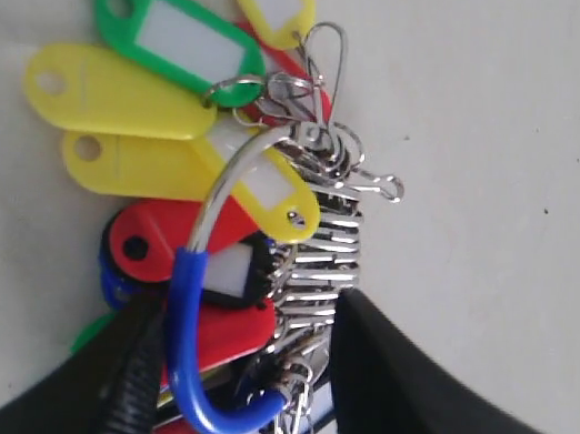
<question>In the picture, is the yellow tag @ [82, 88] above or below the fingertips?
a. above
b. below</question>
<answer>a</answer>
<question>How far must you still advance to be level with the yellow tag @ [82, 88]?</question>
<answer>0.022m.</answer>
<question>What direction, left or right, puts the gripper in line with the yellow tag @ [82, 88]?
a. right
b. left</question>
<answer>b</answer>
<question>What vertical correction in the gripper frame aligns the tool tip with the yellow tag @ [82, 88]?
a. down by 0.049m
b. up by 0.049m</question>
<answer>b</answer>
